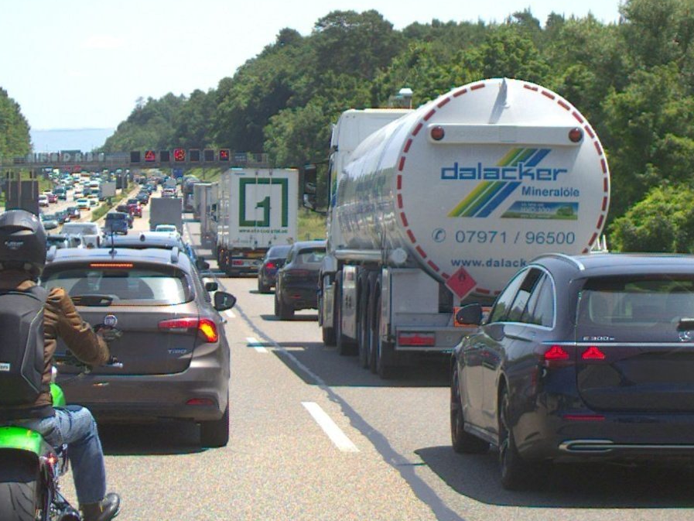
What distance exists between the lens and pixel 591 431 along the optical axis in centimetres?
1536

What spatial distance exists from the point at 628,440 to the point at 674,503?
2.64 ft

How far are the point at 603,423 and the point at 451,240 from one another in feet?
45.1

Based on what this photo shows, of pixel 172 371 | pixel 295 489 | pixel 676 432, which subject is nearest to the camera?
pixel 676 432

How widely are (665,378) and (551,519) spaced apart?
1028 mm

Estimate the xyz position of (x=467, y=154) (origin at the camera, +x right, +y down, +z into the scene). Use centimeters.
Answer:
(131, -114, 2897)

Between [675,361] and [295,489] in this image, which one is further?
[295,489]

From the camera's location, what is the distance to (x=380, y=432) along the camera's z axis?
21666 millimetres

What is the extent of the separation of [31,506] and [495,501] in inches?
238

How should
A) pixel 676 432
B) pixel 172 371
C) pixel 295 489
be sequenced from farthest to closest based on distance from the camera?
1. pixel 172 371
2. pixel 295 489
3. pixel 676 432

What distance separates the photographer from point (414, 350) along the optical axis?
97.5ft

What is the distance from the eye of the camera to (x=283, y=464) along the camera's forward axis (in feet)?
61.1

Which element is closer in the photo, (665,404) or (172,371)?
(665,404)

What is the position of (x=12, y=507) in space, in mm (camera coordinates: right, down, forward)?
(-1325, 972, 10455)

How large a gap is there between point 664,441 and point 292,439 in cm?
587

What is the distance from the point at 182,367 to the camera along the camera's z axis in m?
18.9

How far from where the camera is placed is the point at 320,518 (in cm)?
1494

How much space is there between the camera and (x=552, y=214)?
2892cm

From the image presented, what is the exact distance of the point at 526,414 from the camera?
16.7m

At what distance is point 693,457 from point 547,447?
906mm

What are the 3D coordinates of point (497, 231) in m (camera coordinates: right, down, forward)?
(1.64, -0.32, 28.96)

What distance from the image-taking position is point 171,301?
19.0m
